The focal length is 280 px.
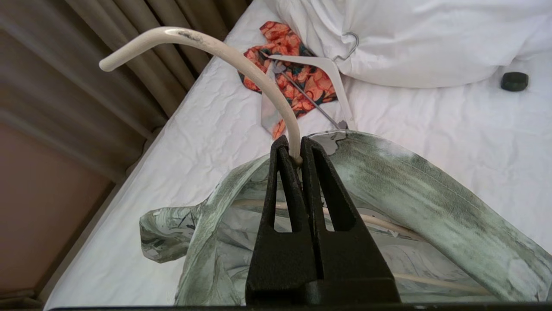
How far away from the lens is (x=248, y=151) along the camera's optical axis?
2.878 ft

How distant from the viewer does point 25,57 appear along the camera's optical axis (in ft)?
4.08

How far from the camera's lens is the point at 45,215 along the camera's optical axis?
1564 mm

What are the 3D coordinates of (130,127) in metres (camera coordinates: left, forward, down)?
(0.941, 1.775, -0.182)

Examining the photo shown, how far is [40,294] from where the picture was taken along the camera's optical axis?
63.44 inches

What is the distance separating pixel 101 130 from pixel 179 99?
1.601 ft

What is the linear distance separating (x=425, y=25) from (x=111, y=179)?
1.87 m

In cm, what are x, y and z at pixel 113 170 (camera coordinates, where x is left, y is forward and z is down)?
(106.0, 178.7, 9.5)

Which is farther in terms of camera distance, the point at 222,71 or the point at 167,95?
the point at 167,95

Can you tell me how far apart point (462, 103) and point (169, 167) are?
35.84 inches

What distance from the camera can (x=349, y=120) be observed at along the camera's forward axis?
2.707ft

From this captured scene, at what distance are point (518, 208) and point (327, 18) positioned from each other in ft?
2.30

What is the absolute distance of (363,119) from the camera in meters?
0.83

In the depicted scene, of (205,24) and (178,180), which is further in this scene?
(205,24)

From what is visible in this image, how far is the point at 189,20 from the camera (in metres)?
1.64

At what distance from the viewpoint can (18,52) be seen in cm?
121.9

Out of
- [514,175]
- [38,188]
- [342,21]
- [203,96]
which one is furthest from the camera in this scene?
[38,188]
